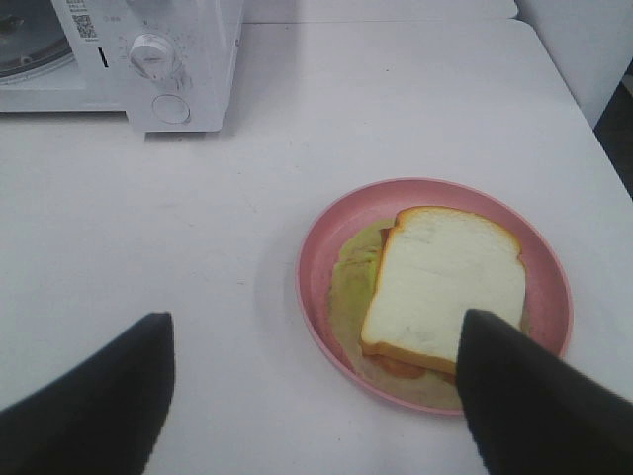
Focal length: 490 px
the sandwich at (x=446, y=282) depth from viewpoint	358 millimetres
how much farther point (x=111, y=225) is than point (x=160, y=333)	350 millimetres
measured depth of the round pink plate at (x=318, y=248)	418 millimetres
